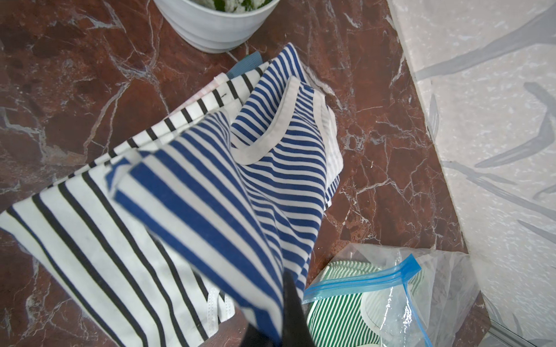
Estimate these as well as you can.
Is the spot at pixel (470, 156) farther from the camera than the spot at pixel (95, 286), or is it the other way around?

spot at pixel (470, 156)

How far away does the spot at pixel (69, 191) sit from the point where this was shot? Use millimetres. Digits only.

168

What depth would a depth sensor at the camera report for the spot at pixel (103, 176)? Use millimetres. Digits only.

176

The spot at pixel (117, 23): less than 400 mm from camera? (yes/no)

Yes

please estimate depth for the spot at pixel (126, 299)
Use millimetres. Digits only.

194

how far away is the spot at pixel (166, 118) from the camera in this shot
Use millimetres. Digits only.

192

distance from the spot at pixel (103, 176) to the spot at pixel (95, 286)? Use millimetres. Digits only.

99

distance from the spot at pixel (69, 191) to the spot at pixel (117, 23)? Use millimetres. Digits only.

168

